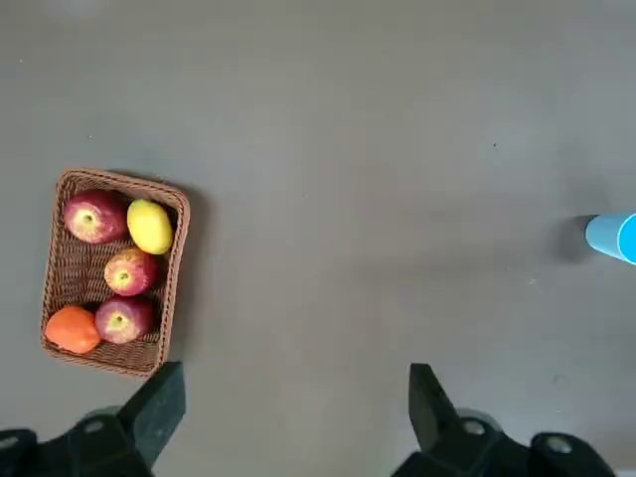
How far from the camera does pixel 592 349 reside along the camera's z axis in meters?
0.63

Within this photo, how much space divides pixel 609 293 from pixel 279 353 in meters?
0.54

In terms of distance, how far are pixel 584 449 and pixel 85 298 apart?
69.3 centimetres

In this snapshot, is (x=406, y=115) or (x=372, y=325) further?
(x=372, y=325)

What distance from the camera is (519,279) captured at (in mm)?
615

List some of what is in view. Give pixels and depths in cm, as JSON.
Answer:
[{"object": "blue cup", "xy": [616, 236], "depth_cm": 51.9}]

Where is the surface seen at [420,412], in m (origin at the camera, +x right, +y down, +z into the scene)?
(0.032, 0.054, 0.123)

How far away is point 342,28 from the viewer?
1.860 feet

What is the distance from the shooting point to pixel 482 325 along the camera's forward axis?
627 mm

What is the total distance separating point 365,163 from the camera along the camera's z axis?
23.39 inches

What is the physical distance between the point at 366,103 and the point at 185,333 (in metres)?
0.47

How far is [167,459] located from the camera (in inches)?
26.58

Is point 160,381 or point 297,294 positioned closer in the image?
point 160,381

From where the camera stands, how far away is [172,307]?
1.883 ft

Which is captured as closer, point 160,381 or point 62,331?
point 160,381

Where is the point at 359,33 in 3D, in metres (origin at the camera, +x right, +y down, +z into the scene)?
(0.059, -0.312, 0.567)

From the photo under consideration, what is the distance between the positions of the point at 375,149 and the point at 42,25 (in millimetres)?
533

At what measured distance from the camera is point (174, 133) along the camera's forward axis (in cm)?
59.3
